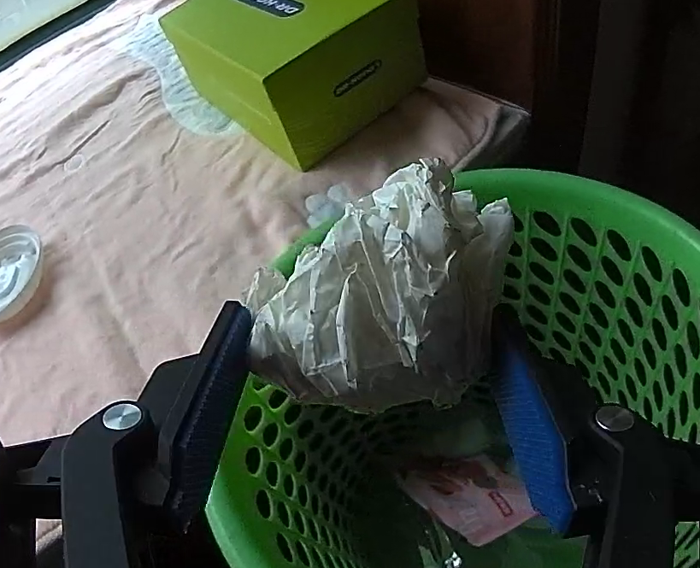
Report the depth value at the surface at 358,513. Answer: 38.0 cm
Would the surface at 266,348 be more than 20 cm from the camera in this shot? Answer: no
Quick one: how much further out is the surface at 558,87 than the surface at 537,370? Answer: 28.3 cm
How far away does the surface at 479,52 sit from the point where this was shot? Answer: 37.9 cm
Check which of the surface at 58,352 and the surface at 193,41 is farther from the camera. Answer: the surface at 193,41
